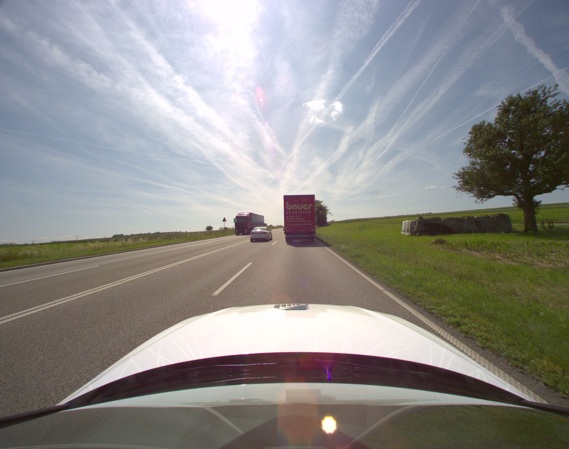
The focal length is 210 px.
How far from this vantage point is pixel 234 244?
17.3m

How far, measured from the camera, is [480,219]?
801 inches

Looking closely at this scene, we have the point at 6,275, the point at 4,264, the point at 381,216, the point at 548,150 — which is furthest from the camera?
the point at 381,216

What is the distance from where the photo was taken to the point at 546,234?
16.0m

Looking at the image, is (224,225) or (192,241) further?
(224,225)

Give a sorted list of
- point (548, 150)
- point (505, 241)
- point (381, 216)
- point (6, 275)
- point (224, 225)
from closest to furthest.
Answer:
point (6, 275) → point (505, 241) → point (548, 150) → point (224, 225) → point (381, 216)

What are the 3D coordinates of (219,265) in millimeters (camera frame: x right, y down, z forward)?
(-2675, 1615, 8308)

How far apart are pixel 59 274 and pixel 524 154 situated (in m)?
30.8

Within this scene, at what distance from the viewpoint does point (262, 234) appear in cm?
1880

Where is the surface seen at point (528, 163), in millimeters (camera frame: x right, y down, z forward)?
(20006, -4919, 17781)

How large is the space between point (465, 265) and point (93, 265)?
14412 millimetres

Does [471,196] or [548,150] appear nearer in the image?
[548,150]

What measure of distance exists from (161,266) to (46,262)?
649 cm

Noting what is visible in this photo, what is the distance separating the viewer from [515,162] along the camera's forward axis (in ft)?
62.1

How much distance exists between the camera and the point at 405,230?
2329cm

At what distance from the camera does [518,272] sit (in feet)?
18.6

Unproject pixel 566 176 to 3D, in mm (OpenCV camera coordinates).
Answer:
(22326, -3674, 17068)

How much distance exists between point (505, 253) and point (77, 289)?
1678cm

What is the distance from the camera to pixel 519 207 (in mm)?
18750

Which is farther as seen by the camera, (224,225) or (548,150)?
(224,225)

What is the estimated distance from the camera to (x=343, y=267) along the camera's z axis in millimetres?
7237

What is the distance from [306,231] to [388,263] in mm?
9795

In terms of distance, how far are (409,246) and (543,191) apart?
52.6 feet
